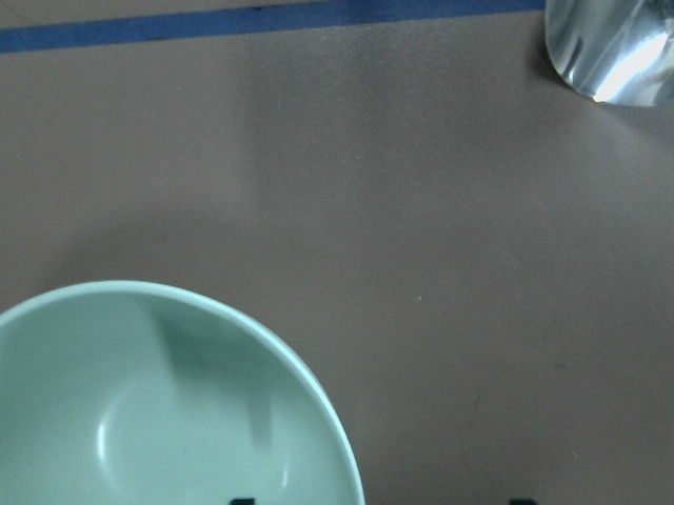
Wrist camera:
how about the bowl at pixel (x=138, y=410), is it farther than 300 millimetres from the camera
No

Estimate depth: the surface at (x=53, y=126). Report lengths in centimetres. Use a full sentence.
The distance between the lens and the surface at (x=53, y=126) is 19.5 centimetres.

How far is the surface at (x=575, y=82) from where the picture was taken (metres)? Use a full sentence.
Along the camera's viewing axis, the surface at (x=575, y=82) is 0.176 metres out.

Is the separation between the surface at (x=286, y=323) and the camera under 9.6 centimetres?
No

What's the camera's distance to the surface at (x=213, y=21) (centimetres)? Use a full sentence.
The camera sees the surface at (x=213, y=21) at a depth of 19.0 centimetres.

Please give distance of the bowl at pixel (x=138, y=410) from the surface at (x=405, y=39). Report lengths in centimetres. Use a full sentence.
The estimated distance from the surface at (x=405, y=39) to the bowl at pixel (x=138, y=410) is 17.4 centimetres.

